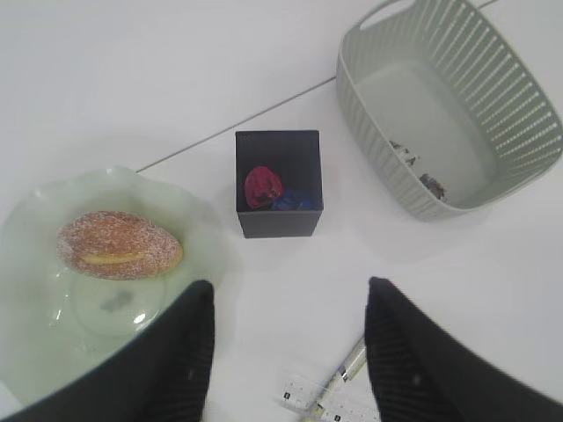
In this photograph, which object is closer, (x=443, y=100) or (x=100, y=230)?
(x=100, y=230)

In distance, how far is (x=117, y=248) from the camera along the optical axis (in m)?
0.379

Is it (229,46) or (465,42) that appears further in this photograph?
(229,46)

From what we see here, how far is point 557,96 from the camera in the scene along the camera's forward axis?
50.5 centimetres

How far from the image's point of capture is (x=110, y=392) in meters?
0.069

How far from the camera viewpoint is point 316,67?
1.639ft

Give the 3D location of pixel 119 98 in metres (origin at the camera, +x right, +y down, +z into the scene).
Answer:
(-0.179, -0.109, 0.479)

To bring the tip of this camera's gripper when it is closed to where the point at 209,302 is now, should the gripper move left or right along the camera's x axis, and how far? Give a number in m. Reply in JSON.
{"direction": "left", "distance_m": 0.021}

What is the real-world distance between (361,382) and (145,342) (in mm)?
375

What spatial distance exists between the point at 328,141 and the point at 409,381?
0.406m

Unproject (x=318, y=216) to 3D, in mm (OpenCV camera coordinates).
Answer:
(30, 17, 363)

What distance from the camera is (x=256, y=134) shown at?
364 mm

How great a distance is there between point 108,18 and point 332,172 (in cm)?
31.3

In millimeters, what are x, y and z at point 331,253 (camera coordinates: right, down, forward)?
(51, 59, 446)

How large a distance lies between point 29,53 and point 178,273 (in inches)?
11.94

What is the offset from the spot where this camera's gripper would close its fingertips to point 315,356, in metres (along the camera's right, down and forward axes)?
(0.030, 0.122, 0.299)

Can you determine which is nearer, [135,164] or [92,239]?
[92,239]

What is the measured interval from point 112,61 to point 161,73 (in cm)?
5.7

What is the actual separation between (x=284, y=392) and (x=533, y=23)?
0.510 meters

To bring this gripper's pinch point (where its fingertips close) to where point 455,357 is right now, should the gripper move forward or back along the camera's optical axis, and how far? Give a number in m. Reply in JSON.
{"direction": "back", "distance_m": 0.041}

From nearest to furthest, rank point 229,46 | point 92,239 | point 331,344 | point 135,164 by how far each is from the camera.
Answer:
point 92,239 < point 331,344 < point 135,164 < point 229,46

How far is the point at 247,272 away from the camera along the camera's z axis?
0.438 m

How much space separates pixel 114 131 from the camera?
0.470m

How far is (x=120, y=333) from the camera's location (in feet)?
1.371

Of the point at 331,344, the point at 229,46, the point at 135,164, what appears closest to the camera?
the point at 331,344

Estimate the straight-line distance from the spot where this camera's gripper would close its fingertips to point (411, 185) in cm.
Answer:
29.6

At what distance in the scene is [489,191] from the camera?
433 millimetres
